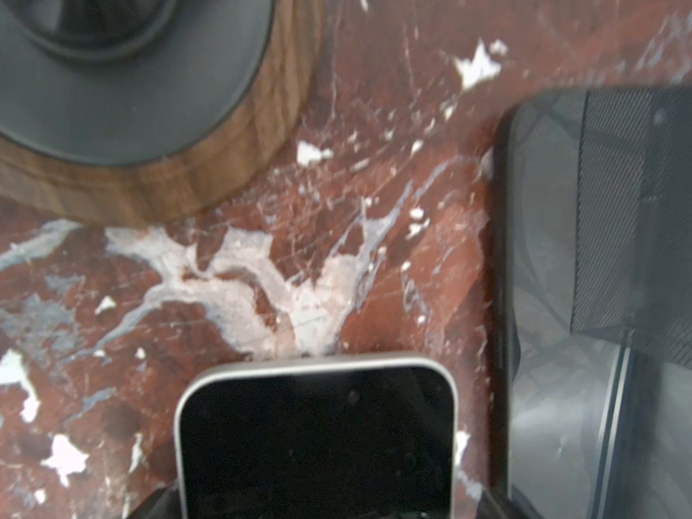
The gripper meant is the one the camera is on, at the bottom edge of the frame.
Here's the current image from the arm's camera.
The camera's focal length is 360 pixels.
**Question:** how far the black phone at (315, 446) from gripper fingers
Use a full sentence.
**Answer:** The black phone at (315, 446) sits 1.7 centimeters from the gripper's fingertips.

